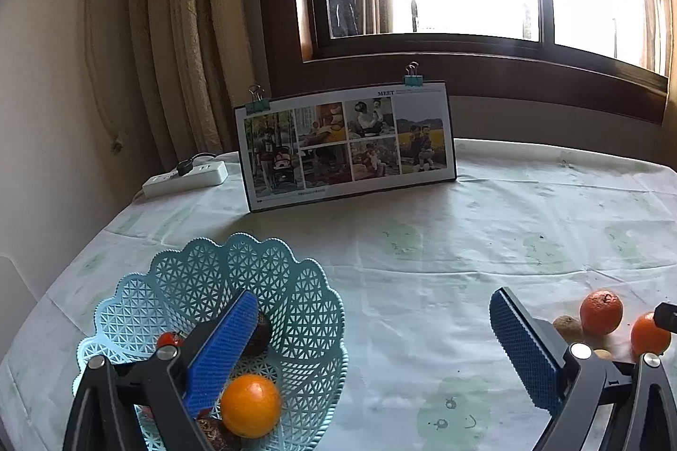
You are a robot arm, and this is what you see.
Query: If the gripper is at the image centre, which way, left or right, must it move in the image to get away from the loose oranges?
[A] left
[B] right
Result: A
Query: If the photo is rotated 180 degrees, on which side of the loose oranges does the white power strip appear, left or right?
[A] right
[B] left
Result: A
